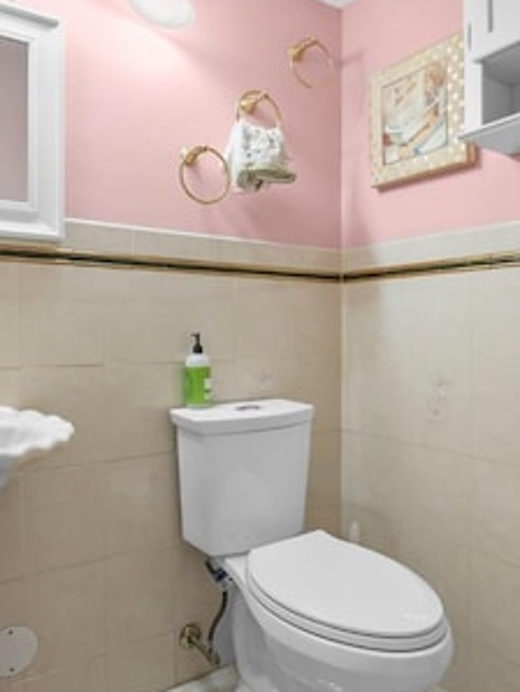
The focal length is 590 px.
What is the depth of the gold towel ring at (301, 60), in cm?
186.5
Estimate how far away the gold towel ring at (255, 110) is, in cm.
173.7
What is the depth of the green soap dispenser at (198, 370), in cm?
159.0
